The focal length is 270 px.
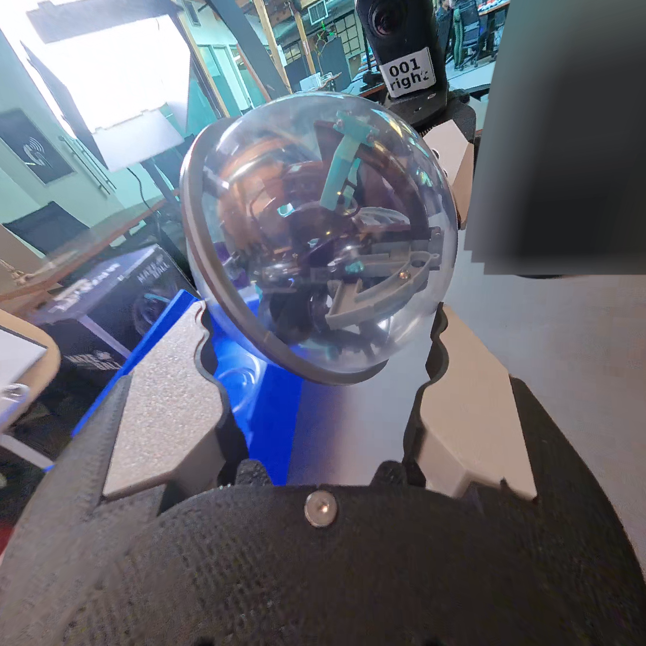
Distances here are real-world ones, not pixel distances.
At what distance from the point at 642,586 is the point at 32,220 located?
2.963m

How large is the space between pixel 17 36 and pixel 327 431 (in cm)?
60.5

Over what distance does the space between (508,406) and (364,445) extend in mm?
222

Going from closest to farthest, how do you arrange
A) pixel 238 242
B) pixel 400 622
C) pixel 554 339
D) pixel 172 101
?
1. pixel 400 622
2. pixel 238 242
3. pixel 554 339
4. pixel 172 101

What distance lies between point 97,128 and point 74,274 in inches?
49.86

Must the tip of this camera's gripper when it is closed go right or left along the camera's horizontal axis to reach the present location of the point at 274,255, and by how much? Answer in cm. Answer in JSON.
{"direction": "left", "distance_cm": 1.9}

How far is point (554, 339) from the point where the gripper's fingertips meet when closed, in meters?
0.276

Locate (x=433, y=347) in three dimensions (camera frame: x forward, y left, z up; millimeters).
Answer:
(101, -41, -9)

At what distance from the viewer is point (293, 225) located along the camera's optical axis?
0.353ft

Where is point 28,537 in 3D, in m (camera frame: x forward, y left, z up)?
(0.049, 0.054, -0.039)

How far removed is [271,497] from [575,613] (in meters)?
0.051

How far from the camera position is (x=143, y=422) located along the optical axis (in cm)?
6.9

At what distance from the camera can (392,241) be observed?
0.377 ft

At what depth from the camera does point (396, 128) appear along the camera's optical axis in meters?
0.117

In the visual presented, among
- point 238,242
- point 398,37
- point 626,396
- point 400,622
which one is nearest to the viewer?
point 400,622

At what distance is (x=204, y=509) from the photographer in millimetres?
50

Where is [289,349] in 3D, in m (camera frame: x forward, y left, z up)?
(0.102, 0.013, -0.010)

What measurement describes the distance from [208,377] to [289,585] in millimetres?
57

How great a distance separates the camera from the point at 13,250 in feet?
11.637

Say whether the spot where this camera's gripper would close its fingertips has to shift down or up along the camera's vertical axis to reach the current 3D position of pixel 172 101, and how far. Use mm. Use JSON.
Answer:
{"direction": "up", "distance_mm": 453}

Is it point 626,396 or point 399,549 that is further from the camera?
point 626,396

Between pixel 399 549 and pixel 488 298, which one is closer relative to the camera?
pixel 399 549

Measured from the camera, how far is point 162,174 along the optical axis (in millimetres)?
3649

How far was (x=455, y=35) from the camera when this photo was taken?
15.753ft

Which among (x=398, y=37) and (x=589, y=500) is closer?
(x=589, y=500)

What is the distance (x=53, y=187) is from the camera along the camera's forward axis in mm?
3806

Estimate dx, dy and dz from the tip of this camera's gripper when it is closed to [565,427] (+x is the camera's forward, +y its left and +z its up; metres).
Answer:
(0.075, -0.203, -0.102)
